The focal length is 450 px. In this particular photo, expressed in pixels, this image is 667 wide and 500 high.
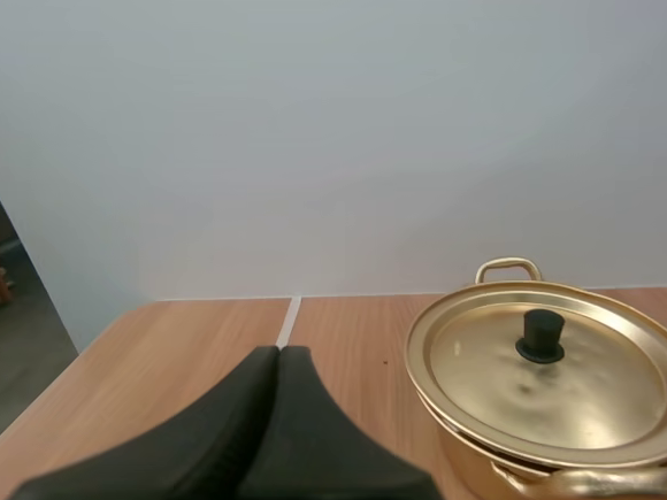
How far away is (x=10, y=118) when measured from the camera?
0.466 m

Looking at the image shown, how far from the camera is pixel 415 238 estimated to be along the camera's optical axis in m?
0.478

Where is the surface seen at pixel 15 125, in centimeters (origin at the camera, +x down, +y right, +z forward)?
(-13.2, -33.8, 46.9)

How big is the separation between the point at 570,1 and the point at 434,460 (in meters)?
0.373

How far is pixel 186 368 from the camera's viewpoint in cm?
43.2

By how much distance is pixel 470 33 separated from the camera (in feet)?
1.254

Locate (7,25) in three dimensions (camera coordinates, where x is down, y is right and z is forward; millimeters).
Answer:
(-213, -310, 420)

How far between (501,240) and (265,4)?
0.321m

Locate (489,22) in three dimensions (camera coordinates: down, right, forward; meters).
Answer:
(-0.192, 0.131, 0.376)

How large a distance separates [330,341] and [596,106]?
1.068 feet

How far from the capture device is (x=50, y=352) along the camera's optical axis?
1.872 m

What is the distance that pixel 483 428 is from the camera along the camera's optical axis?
9.40 inches

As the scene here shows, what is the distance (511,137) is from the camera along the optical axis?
0.418 m

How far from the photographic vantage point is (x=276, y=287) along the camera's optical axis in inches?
20.82

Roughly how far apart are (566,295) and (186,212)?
38.2 cm

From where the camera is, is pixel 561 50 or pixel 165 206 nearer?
pixel 561 50

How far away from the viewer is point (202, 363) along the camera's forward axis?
0.434 m

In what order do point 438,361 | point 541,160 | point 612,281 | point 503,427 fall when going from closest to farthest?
1. point 503,427
2. point 438,361
3. point 541,160
4. point 612,281

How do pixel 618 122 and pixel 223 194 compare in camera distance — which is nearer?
pixel 618 122

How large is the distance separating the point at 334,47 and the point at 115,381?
0.374 metres

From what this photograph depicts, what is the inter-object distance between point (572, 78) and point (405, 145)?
0.153 metres

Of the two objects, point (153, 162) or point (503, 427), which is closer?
point (503, 427)

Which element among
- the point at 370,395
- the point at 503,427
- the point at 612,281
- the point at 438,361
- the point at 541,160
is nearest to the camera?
the point at 503,427
